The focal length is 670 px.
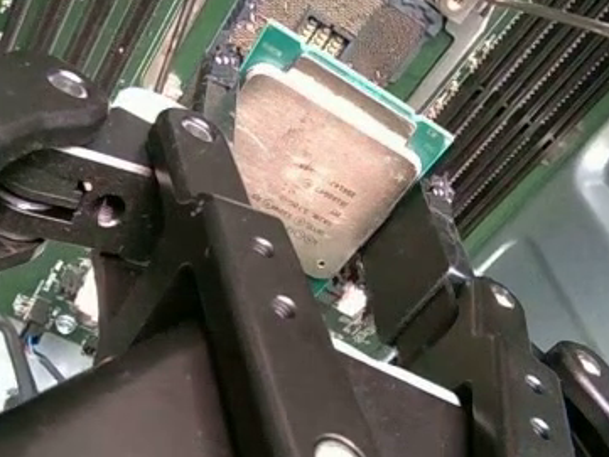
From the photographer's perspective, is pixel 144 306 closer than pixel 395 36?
Yes

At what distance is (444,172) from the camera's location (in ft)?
0.719

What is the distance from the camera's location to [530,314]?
0.207m

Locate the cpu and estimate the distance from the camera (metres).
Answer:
(328,166), 0.149 metres

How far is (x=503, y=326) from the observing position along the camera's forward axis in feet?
0.383

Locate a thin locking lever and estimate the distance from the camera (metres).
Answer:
(586, 22), 0.151 metres

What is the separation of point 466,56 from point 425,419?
0.450 feet

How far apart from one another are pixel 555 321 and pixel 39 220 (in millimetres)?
150

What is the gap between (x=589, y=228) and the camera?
0.668ft

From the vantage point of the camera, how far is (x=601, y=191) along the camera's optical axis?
210 mm

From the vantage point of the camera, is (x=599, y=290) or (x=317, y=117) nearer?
(x=317, y=117)

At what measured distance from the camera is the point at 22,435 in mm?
58

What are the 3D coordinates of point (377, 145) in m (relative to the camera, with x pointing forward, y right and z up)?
(0.146, 0.015, 0.017)

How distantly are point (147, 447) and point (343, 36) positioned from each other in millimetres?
149

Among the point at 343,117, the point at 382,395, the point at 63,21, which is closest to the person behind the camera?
the point at 382,395

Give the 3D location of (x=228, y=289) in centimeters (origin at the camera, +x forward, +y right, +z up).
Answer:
(8.2, -0.9, -0.7)

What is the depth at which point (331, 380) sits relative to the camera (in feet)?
0.251

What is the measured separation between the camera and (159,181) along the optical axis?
108 mm
